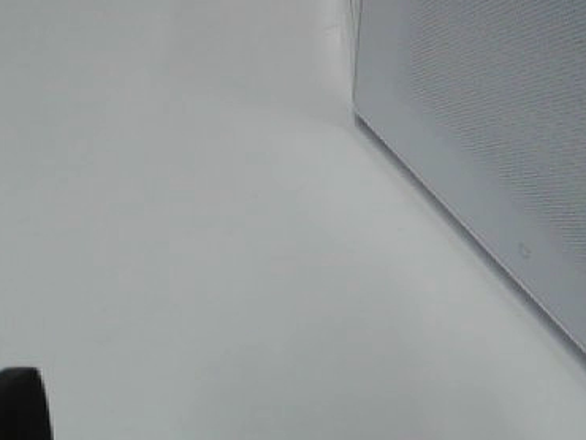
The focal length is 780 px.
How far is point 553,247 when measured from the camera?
1.291 feet

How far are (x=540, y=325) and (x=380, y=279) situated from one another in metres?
0.093

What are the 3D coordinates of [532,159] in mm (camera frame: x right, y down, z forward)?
(120, -31, 382)

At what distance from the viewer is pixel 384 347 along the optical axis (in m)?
0.415

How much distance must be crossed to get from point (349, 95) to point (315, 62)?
4.5 cm

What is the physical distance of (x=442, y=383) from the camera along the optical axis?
39.9 centimetres

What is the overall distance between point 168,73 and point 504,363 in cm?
32.3

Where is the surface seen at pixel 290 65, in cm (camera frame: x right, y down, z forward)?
(-0.1, -11.5, 58.4)

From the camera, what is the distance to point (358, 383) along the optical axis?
1.315 feet

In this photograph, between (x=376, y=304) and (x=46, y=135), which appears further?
(x=46, y=135)

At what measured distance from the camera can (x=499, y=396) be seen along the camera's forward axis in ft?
1.286

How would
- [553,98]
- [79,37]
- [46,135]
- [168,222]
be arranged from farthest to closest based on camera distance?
[79,37]
[46,135]
[168,222]
[553,98]

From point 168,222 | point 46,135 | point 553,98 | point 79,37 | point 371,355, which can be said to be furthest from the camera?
point 79,37

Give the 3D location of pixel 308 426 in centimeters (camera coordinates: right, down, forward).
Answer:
(0.8, 10.2, 38.6)

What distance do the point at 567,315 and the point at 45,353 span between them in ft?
0.898

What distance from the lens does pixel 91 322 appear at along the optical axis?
0.433 meters

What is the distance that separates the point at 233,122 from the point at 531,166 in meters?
0.228

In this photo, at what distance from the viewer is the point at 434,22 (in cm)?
41.6

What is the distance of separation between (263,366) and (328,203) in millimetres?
122

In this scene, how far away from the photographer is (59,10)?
0.637m

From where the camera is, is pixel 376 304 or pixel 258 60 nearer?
pixel 376 304

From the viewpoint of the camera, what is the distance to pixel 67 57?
59.4 centimetres
